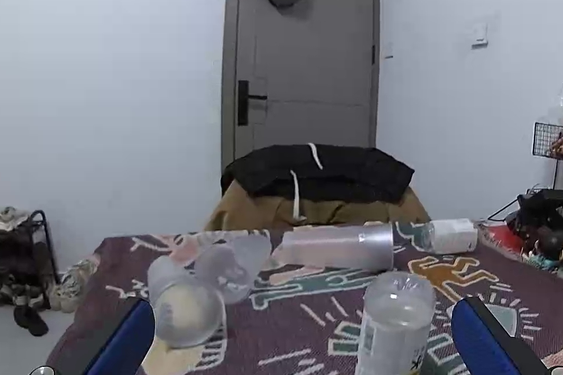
Is the frosted cup near column 366, row 247 thinner than 4 cm across? True or false?
false
Say right or left: which way should the frosted cup near column 366, row 247 move to be centred horizontally in this photo?
left
